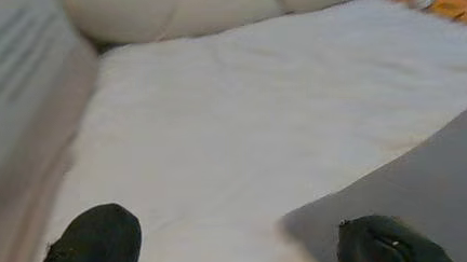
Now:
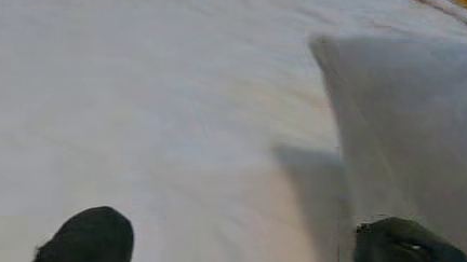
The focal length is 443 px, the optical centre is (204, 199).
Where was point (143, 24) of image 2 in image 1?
[231, 94]
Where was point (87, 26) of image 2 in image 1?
[184, 101]
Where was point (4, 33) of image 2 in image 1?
[119, 114]
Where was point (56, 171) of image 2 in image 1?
[151, 218]
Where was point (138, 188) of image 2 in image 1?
[218, 228]
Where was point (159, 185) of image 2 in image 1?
[236, 226]
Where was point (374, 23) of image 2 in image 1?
[458, 66]
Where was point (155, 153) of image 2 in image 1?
[234, 199]
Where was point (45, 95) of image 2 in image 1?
[147, 158]
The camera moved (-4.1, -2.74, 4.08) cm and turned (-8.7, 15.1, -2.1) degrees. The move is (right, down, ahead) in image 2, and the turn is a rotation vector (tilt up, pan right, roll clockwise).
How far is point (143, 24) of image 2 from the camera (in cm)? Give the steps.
Match in image 1: (231, 94)
Lens distortion: small
Without the rotation = (231, 94) rotated by (8.7, -15.1, 2.1) degrees = (117, 16)
Shift in x = 117 - 143 = -26 px
Pixels from centre = 117 - 204 = -87 px
Depth = (focal length · move right - pixels from centre · move ahead) / shift = (443 · (-4.1) - (-87) · 4.08) / (-26) = (-1816.3 - (-354.96)) / (-26) = -1461.34 / (-26) = 56.2 cm
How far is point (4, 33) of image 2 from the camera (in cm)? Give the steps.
Match in image 1: (119, 114)
Lens distortion: small
Without the rotation = (119, 114) rotated by (8.7, -15.1, 2.1) degrees = (-14, 24)
Shift in x = -14 - 4 = -18 px
Pixels from centre = -14 - 204 = -218 px
Depth = (focal length · move right - pixels from centre · move ahead) / shift = (443 · (-4.1) - (-218) · 4.08) / (-18) = (-1816.3 - (-889.44)) / (-18) = -926.86 / (-18) = 51.5 cm
